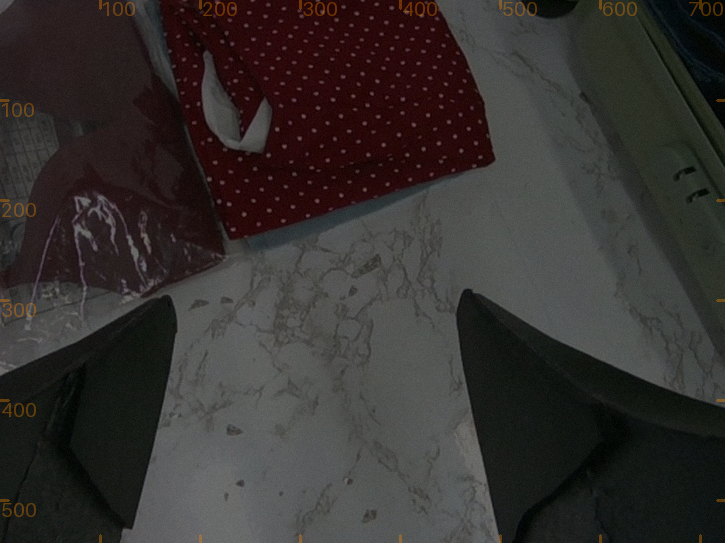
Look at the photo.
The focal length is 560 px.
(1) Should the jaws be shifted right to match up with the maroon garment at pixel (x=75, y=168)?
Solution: No
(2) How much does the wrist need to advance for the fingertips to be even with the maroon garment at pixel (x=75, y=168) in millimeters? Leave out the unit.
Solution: 213
